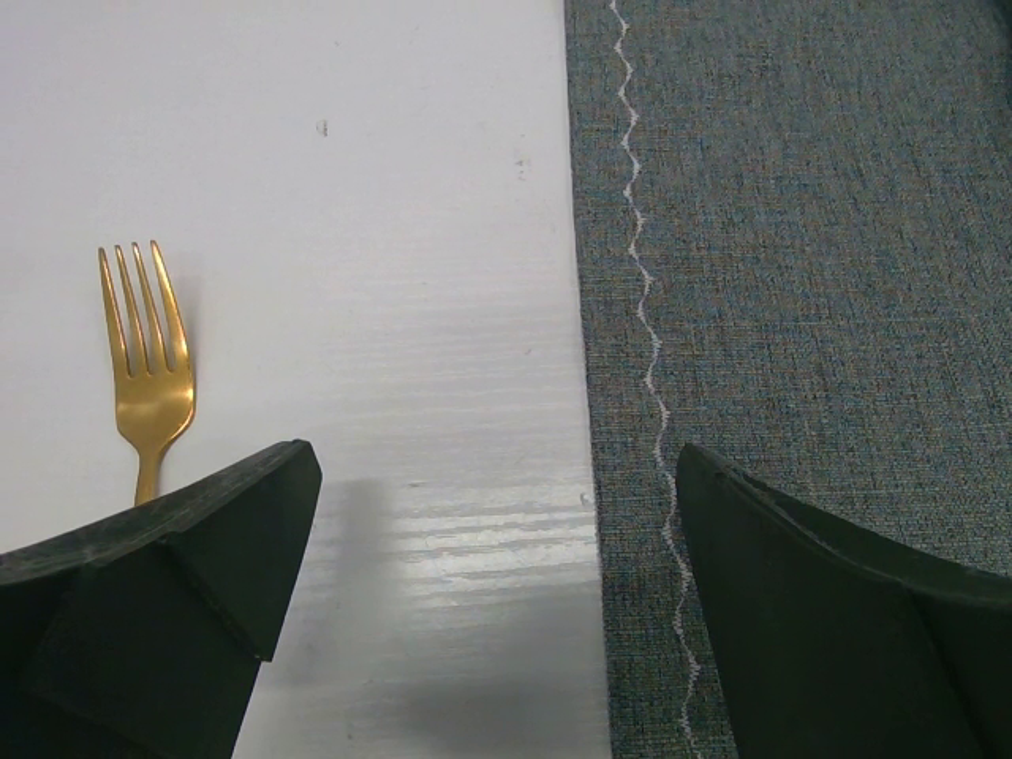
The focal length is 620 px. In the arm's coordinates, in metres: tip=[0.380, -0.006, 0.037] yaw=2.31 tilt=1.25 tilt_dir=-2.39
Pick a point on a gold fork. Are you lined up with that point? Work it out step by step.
Gold fork: pixel (152, 378)
Going straight down, the gripper lands at: (501, 480)
Offset right in the picture ≈ -0.108 m
Offset up in the picture ≈ 0.029 m
Picture right, in the arm's axes = (cos(yaw), sin(yaw)) = (cos(2.31), sin(2.31)) = (-0.674, 0.739)
Picture up, in the arm's axes = (-sin(yaw), cos(yaw)) = (-0.739, -0.674)
Move = offset right · picture right + offset up · picture up = -0.108 · (-0.674, 0.739) + 0.029 · (-0.739, -0.674) = (0.051, -0.099) m
Goal = tip + move = (0.380, -0.006) + (0.051, -0.099) = (0.431, -0.105) m
Length of the move = √(0.051² + (-0.099)²) = 0.111 m
Lined up (within 0.02 m)? 0.111 ≥ 0.02, so no
